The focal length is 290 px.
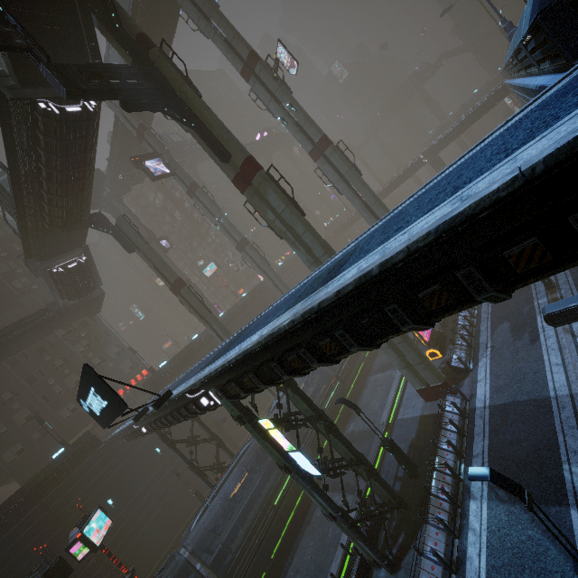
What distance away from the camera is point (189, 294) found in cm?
2816

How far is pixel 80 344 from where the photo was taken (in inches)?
1601

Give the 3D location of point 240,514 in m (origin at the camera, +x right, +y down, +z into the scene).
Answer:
(-3.33, 15.51, 19.89)

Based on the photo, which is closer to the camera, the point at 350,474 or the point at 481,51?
the point at 350,474

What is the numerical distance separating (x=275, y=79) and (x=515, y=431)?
28740 millimetres

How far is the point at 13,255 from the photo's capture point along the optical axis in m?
41.9

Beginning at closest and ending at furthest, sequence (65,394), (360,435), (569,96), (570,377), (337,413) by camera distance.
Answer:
(569,96), (570,377), (360,435), (337,413), (65,394)

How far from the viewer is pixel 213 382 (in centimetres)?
1027

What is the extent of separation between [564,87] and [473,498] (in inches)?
597

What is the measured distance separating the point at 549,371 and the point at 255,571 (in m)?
20.2

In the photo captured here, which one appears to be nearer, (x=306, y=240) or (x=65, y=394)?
(x=306, y=240)

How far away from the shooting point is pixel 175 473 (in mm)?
28281

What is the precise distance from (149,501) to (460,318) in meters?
34.8

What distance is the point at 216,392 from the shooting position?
37.1 feet

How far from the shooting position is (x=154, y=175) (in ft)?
107

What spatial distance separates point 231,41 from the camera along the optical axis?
952 inches

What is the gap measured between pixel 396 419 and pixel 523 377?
29.6ft

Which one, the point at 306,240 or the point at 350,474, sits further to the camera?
the point at 350,474

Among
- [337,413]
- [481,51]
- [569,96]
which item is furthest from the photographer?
[481,51]

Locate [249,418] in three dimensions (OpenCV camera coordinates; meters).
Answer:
(-1.61, 5.31, 11.85)

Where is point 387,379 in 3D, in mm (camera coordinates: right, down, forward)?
(9180, 8426, 26828)

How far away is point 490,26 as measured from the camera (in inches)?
3086

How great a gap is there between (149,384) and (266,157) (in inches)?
2421
